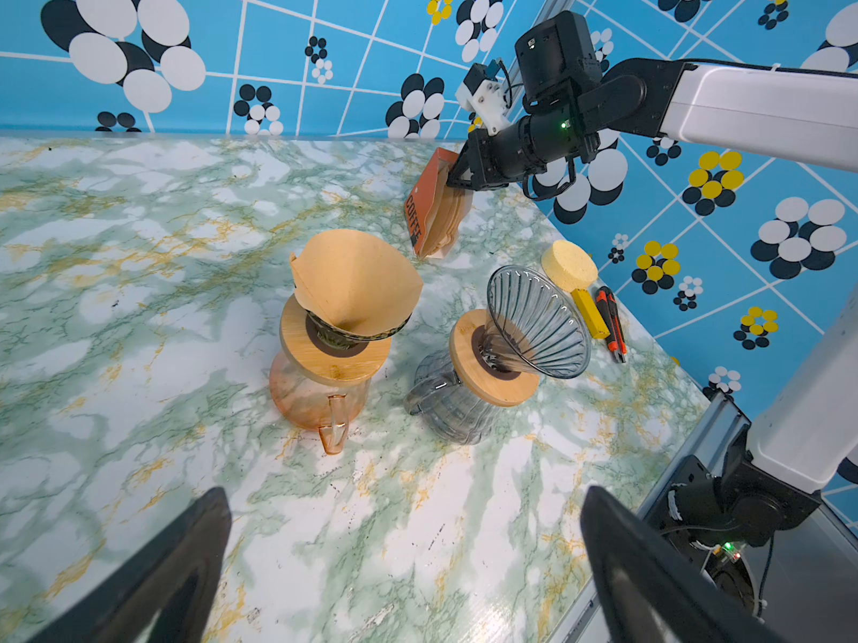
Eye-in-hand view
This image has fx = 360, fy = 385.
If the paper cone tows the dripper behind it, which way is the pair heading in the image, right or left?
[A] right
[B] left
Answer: B
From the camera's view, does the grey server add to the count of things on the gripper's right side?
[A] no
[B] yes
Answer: B
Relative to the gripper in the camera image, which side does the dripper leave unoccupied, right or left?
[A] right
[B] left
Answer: B
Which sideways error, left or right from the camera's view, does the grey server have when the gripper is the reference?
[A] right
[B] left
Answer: A
